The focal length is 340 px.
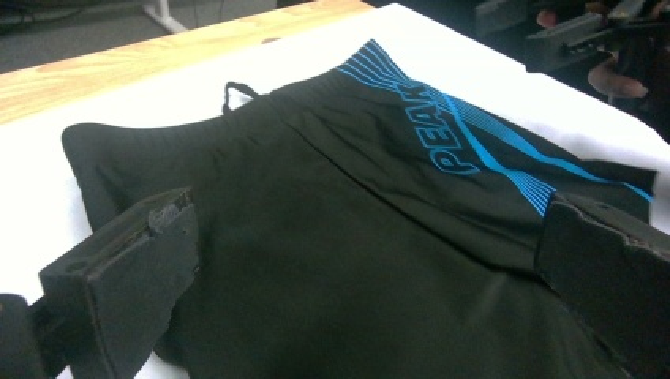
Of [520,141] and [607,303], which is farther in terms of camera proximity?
[520,141]

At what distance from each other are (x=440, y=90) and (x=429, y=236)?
0.728 feet

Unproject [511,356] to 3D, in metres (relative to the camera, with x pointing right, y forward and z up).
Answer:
(0.098, 0.187, -0.092)

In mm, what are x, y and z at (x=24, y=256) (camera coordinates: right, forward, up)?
(-160, 176, -35)

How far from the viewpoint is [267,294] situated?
181mm

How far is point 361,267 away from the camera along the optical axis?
0.672 ft

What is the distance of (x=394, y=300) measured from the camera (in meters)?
0.196

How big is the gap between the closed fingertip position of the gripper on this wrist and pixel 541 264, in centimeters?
5.1

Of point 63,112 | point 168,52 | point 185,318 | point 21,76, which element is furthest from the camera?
point 168,52

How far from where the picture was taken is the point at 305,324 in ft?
0.576

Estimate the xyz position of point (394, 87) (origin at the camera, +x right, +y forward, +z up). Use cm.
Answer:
(6.5, 36.4, 10.8)

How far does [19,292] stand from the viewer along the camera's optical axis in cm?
16.4

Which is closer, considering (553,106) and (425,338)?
(425,338)

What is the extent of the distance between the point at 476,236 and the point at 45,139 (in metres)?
0.302

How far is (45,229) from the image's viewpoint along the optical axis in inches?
7.39

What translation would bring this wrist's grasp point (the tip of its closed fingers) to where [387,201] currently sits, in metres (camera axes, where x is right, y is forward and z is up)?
(0.028, 0.132, -0.002)

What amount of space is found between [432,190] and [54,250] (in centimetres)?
24.3

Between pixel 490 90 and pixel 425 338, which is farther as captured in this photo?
pixel 490 90

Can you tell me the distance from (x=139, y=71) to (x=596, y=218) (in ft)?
1.247

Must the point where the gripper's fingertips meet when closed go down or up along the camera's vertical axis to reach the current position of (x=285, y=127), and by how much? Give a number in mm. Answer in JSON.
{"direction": "up", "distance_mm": 54}

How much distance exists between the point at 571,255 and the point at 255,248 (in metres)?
0.157

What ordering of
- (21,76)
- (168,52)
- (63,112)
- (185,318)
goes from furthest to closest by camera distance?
1. (168,52)
2. (21,76)
3. (63,112)
4. (185,318)

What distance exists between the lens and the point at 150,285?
6.7 centimetres

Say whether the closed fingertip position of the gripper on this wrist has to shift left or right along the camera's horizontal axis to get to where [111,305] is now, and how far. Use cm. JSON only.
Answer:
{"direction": "left", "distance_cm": 4.8}

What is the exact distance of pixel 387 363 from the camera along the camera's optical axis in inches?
6.74

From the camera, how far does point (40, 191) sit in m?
0.203

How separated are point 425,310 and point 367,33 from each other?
1.247 ft
